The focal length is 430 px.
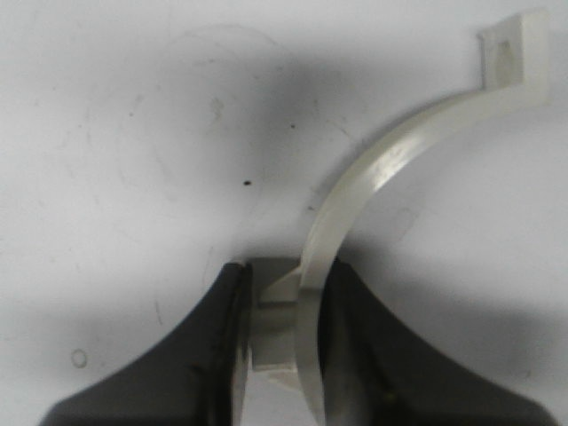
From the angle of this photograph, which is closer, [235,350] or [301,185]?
[235,350]

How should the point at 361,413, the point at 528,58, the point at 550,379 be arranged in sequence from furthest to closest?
the point at 550,379 → the point at 528,58 → the point at 361,413

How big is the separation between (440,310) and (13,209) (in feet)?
0.405

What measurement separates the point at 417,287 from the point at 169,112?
8.4 cm

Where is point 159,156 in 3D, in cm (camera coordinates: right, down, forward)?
(-3.5, -1.0, 12.0)

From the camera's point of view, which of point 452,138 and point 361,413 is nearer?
point 361,413

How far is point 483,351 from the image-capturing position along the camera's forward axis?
0.410 feet

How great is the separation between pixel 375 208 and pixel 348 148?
1.8 centimetres

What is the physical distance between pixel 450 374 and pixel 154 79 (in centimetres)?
9.8

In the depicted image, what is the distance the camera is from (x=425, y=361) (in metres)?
0.074

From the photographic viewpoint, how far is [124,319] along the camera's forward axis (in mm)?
126

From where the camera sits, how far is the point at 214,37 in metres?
0.116

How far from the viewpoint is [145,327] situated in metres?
0.127

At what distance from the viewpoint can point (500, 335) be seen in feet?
0.407

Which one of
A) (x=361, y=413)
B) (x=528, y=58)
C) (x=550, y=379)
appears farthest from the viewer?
(x=550, y=379)

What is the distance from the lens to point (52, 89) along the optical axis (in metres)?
0.119

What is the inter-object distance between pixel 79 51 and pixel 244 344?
8.9 cm

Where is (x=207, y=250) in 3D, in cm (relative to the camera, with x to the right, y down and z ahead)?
(-2.2, 1.6, 12.3)

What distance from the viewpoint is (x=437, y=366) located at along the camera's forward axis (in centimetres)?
7.2

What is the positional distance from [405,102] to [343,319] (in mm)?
60

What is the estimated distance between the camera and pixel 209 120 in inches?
4.67

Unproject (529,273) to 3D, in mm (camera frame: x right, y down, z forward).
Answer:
(68, 22, 122)

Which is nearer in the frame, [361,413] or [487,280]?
[361,413]
